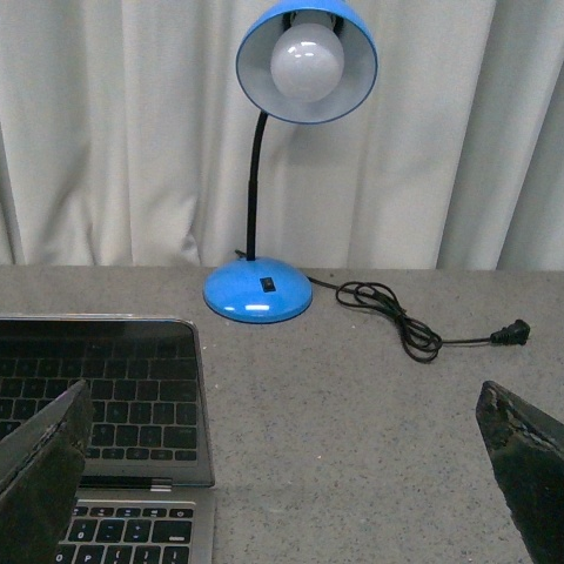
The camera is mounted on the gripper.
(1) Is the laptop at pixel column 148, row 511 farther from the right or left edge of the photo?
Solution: right
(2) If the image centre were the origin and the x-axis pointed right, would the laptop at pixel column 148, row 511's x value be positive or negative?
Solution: negative
